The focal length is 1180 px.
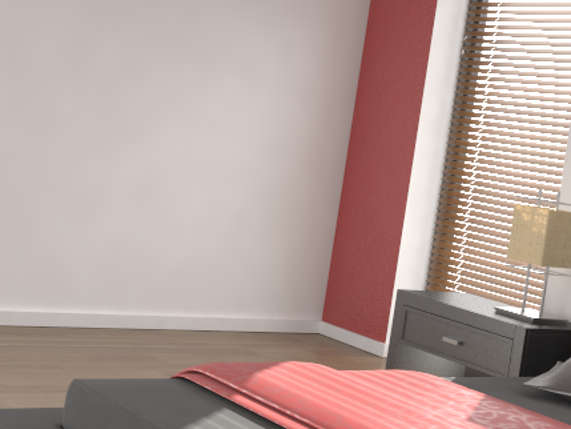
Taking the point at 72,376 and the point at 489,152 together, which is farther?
the point at 489,152

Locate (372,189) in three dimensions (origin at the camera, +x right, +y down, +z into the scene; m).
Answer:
(0.42, -0.12, 5.79)

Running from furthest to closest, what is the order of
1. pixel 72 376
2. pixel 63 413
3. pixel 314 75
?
pixel 314 75
pixel 72 376
pixel 63 413

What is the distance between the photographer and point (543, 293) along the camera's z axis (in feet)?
14.6

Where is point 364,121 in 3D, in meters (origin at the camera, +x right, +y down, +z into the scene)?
(0.39, -0.46, 5.88)

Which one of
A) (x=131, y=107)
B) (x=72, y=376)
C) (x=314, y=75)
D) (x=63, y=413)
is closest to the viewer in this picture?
(x=63, y=413)

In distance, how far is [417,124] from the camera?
556 cm

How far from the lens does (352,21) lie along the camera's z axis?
5.86 meters

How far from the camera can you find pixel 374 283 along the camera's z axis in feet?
18.8

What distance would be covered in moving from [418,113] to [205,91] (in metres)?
1.01

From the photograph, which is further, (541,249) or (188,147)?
(188,147)

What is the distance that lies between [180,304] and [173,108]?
2.98 feet

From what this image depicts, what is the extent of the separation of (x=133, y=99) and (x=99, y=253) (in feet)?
2.28

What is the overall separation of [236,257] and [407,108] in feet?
3.56

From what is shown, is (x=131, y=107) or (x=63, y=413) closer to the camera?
(x=63, y=413)

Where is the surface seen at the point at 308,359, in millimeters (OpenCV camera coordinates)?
(101, 635, 5297)

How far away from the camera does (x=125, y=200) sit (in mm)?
5280

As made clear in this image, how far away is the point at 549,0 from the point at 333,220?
1553 millimetres

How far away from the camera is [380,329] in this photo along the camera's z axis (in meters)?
5.66

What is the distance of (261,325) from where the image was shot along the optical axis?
579 cm

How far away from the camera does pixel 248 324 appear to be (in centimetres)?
574

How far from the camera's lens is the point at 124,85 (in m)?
5.19

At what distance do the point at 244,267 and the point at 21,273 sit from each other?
1.13 meters
